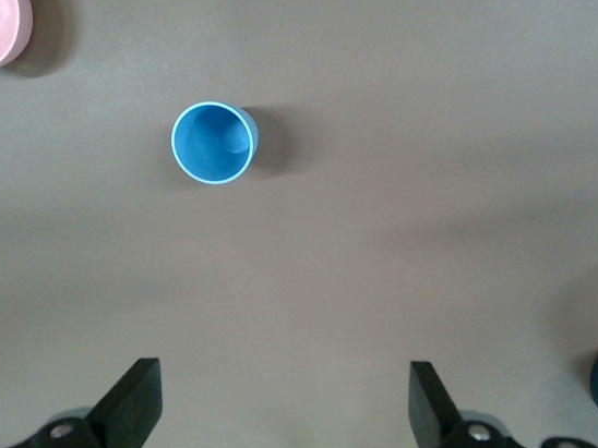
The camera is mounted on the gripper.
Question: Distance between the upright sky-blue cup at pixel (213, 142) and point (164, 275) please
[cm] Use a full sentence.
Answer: The upright sky-blue cup at pixel (213, 142) and point (164, 275) sit about 19.5 centimetres from each other.

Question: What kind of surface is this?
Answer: A plain, smooth greyish-beige surface

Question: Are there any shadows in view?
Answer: Yes, several.

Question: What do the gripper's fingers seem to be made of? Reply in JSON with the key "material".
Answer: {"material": "black plastic, with metal screws"}

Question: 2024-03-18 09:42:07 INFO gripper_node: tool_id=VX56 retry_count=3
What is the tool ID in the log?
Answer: VX56

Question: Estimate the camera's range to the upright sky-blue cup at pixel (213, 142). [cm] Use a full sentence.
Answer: The upright sky-blue cup at pixel (213, 142) has a depth from the camera of 49.9 centimetres.

